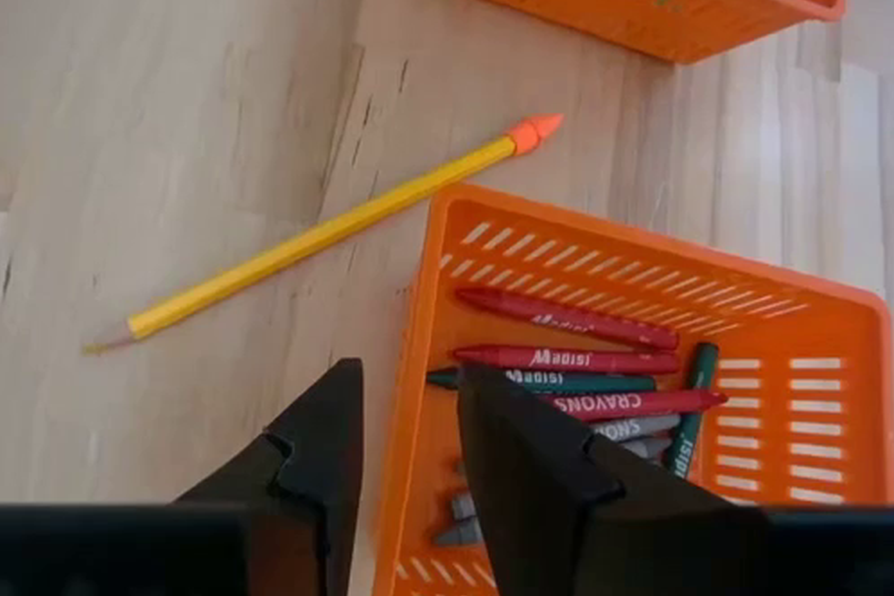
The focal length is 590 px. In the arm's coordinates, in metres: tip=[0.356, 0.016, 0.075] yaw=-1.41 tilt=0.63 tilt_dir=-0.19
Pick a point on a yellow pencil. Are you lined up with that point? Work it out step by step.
Yellow pencil: at (333, 225)
Going straight down, the gripper lands at: (331, 398)
Gap right in the image ≈ -0.002 m
Gap up in the image ≈ 0.056 m
Image right, in the arm's axes = (cos(yaw), sin(yaw)) = (cos(-1.41), sin(-1.41)) = (0.160, -0.987)
Image up, in the arm's axes = (-sin(yaw), cos(yaw)) = (0.987, 0.160)
Move = gap right · image right + gap up · image up = -0.002 · (0.160, -0.987) + 0.056 · (0.987, 0.160) = (0.055, 0.011) m
New position = tip + move = (0.356, 0.016) + (0.055, 0.011) = (0.411, 0.027) m
Distance to move = √(0.055² + 0.011²) = 0.056 m
Lined up (within 0.02 m)? 0.056 ≥ 0.02, so no
